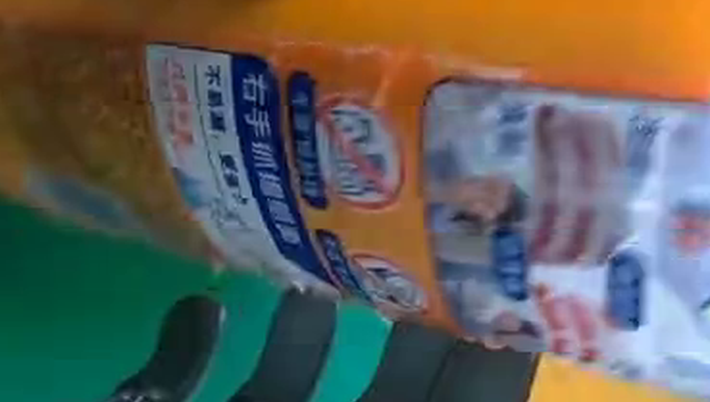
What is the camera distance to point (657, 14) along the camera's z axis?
8.8cm

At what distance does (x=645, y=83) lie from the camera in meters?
0.09

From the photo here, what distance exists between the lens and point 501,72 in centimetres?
9.5

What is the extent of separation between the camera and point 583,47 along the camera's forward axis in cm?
9.1
